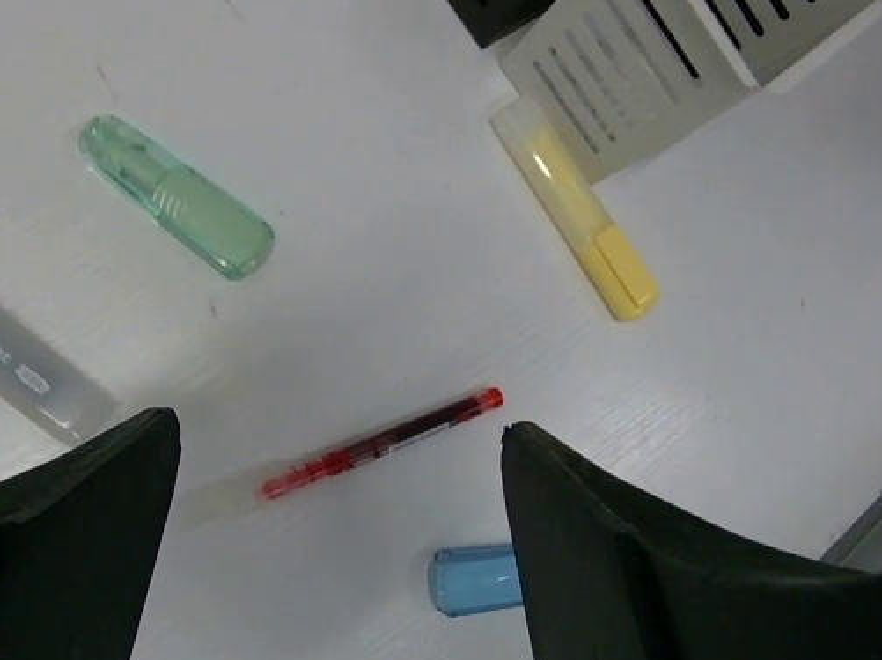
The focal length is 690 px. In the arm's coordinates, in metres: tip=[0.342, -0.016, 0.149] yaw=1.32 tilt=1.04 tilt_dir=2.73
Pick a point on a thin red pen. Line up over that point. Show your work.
Thin red pen: at (381, 442)
Spot straight below the gripper: (263, 440)
Offset right in the picture ≈ 0.049 m
Offset up in the picture ≈ 0.000 m
Picture right, in the arm's axes = (cos(yaw), sin(yaw)) = (cos(1.32), sin(1.32)) = (0.248, 0.969)
Picture up, in the arm's axes = (-sin(yaw), cos(yaw)) = (-0.969, 0.248)
Move = offset right × picture right + offset up × picture up = 0.049 × (0.248, 0.969) + 0.000 × (-0.969, 0.248) = (0.012, 0.047) m
New position = tip + move = (0.342, -0.016) + (0.012, 0.047) = (0.354, 0.031) m
Length of the move = √(0.012² + 0.047²) = 0.049 m
Lined up before the move (within 0.02 m)? 0.049 ≥ 0.02, so no
